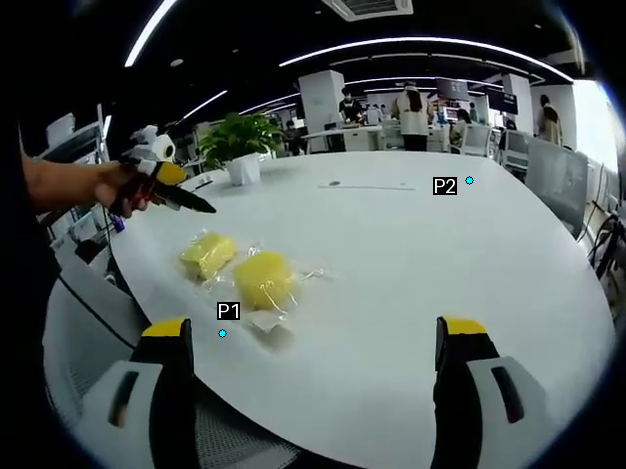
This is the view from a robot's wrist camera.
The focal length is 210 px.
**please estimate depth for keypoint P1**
21.5 cm

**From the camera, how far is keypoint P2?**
50.5 cm

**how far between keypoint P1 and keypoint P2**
73.4 cm

